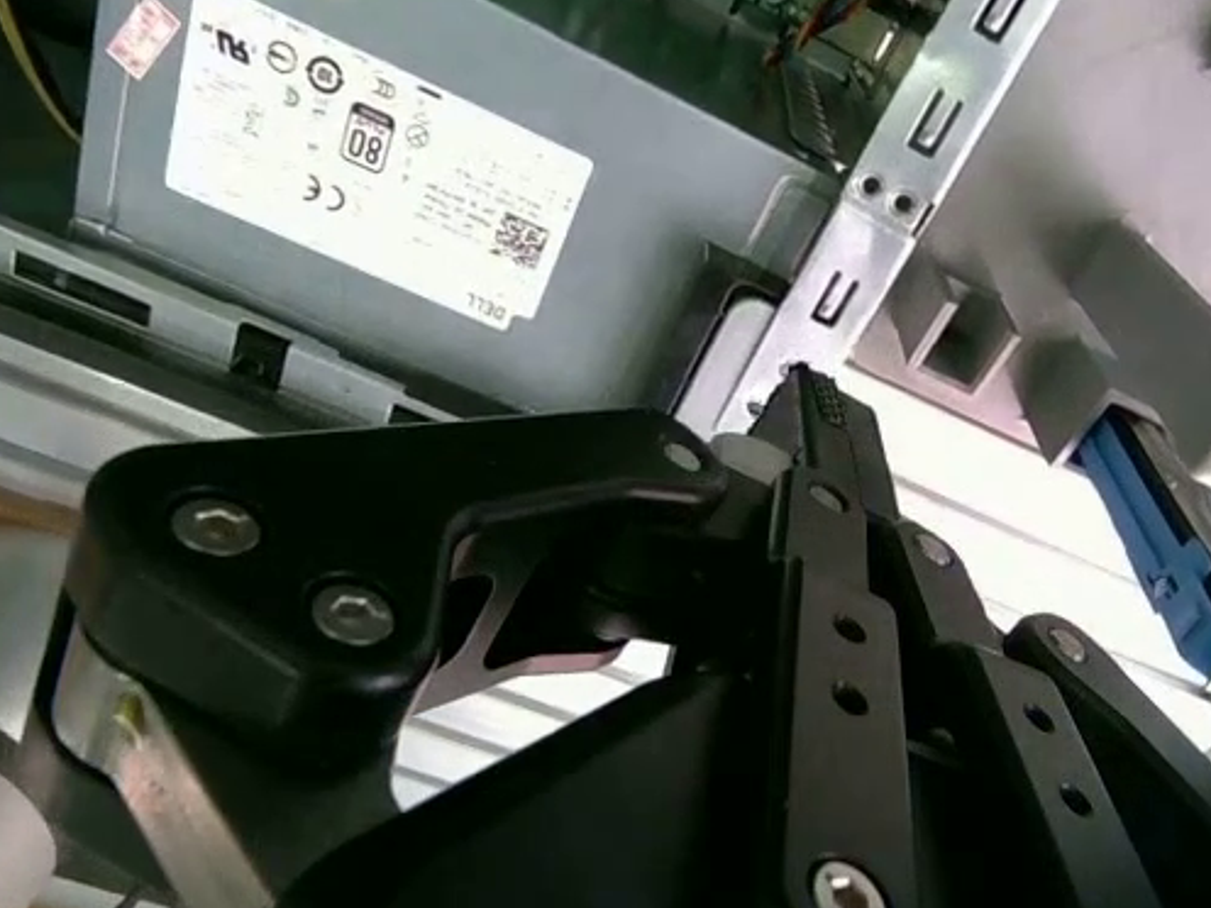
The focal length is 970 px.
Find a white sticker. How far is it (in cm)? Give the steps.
Location: (301, 135)
Edge pixels: (180, 80), (560, 247)
Size in the image = √((560 − 180)² + (247 − 80)²) = 415 px
True size ≈ 7.7 cm
Depth = focal length × true size ÷ size in the image = 970 × 7.7 ÷ 415 = 18.0 cm
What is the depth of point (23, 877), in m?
0.37
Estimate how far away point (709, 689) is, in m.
0.09
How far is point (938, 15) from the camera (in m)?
0.17
